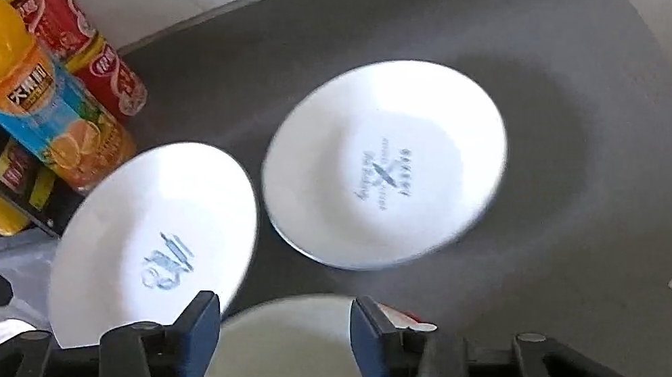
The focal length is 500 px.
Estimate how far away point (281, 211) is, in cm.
34.9
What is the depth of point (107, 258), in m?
0.417
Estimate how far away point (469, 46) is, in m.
0.401
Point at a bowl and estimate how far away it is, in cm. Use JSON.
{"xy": [388, 162], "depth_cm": 36.1}
